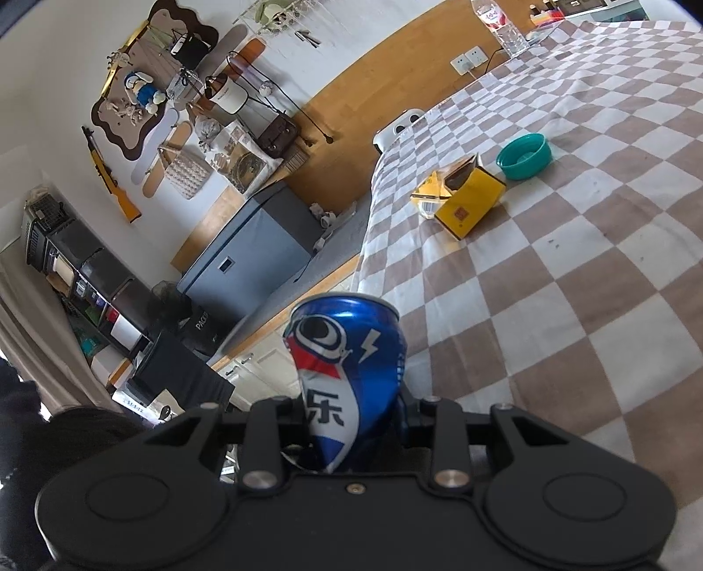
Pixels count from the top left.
Now find how far the grey cabinet at 250,263 is from the checkered table at 571,281. I need it in m.
1.45 m
The torn yellow carton at 465,197 and pixel 209,85: distance, in m?
1.66 m
does pixel 209,85 sit further than 3 m away from the lens
True or false?
false
Measure the straight-line distance from pixel 285,126 to the dented blue cola can at 346,374. I need it in m.
1.53 m
How distant is pixel 281,266 from pixel 135,232, in m?
1.23 m
Less than 0.055 m from the camera: is that where the dented blue cola can at 346,374 is? True or false?
false
Say the depth of the grey cabinet at 250,263. I need it in m.
1.44 m
Between pixel 281,266 and the checkered table at 571,281, what's closest to the camera?
the checkered table at 571,281
